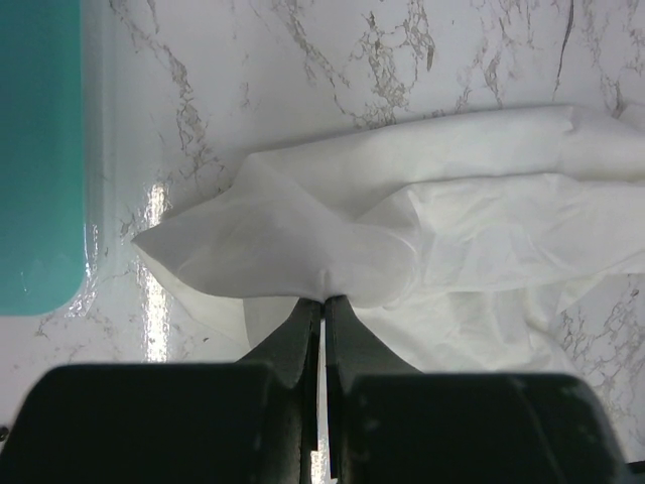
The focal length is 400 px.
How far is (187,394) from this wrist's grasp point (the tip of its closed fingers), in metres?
0.118

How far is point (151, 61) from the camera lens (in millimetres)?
276

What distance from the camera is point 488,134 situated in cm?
34.4

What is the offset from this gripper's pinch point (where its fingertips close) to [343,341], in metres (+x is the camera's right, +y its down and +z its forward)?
(0.005, 0.003, -0.060)

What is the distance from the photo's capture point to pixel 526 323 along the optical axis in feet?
1.293

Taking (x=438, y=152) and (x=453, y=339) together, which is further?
(x=453, y=339)

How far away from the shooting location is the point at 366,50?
0.315 metres

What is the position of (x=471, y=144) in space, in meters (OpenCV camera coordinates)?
(0.124, -0.086, 0.342)

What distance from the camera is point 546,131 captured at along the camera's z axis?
358 millimetres

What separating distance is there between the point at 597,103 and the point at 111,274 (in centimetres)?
46.6

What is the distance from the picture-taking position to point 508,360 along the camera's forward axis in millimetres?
386

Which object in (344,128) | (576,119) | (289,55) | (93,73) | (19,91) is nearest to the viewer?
(19,91)

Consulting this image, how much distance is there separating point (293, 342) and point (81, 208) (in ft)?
0.772

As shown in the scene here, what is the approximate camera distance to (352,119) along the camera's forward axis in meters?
0.323

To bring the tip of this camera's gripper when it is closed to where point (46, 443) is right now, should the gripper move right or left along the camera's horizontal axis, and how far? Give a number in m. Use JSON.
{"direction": "left", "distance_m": 0.020}

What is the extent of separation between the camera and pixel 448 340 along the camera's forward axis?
374mm

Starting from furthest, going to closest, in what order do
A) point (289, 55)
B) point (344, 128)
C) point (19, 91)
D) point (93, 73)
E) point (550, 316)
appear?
point (550, 316) > point (344, 128) > point (289, 55) > point (93, 73) > point (19, 91)

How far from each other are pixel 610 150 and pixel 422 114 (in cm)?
19.3

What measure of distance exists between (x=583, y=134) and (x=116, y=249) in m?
0.417

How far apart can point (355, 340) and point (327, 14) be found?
0.290 m

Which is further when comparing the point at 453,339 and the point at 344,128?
the point at 453,339

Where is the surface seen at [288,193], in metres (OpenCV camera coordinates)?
(-0.029, -0.037, 0.288)

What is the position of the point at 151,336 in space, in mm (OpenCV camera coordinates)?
(-140, 73, 312)

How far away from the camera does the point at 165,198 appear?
29.6 cm

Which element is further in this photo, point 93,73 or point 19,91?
point 93,73

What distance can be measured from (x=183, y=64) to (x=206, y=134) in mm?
51

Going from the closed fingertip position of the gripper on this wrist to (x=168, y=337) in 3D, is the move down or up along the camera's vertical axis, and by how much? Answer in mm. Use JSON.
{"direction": "down", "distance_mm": 56}
